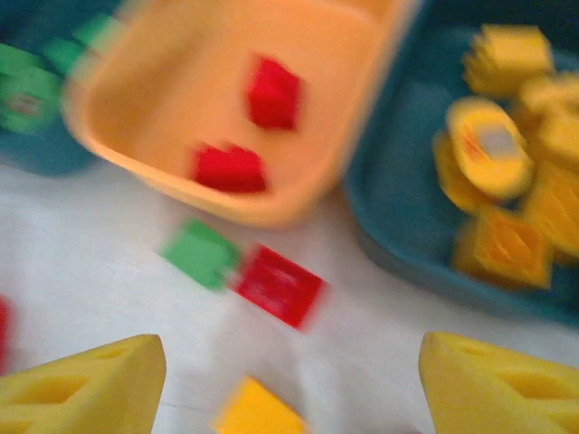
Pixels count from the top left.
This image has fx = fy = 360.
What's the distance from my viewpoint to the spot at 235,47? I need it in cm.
It's 29.8 cm away.

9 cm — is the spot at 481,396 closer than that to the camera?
yes

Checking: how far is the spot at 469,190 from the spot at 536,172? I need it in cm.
Close to 5.1 cm.

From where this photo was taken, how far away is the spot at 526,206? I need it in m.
Roughly 0.220 m.

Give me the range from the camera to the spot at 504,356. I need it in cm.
The depth is 7.4 cm.

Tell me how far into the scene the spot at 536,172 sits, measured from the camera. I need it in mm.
229 mm or so.

